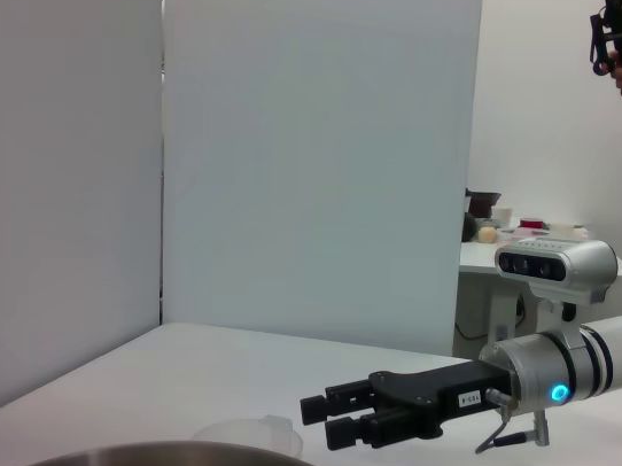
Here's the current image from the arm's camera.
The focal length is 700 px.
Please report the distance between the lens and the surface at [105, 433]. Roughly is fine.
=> The surface at [105, 433] sits about 61 cm away.
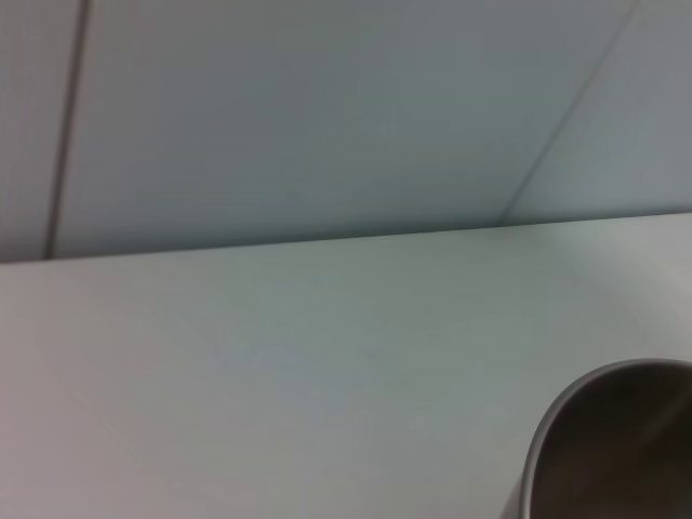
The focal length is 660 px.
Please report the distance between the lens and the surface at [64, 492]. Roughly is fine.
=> The surface at [64, 492] sits about 28 cm away.
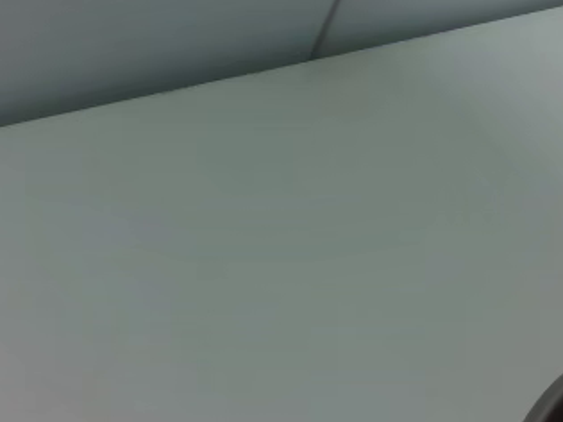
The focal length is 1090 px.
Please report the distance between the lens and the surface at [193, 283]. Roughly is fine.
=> The surface at [193, 283] sits about 36 cm away.
